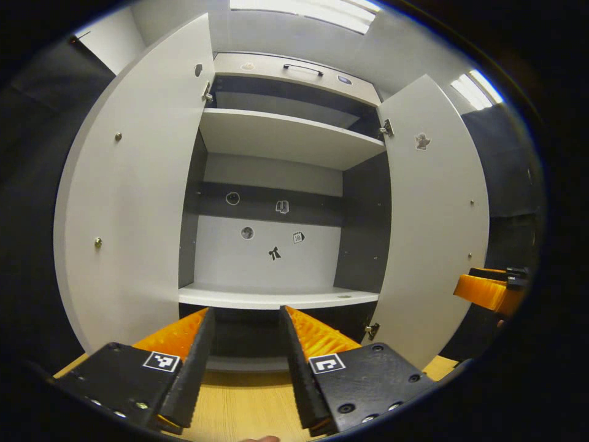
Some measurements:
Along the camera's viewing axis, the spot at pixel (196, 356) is 7cm out.
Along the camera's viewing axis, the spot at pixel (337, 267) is 63cm out.
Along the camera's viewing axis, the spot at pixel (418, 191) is 32cm out.
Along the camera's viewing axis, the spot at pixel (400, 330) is 29cm out.
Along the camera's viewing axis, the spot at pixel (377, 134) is 44cm out.
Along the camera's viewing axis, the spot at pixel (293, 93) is 42cm out.
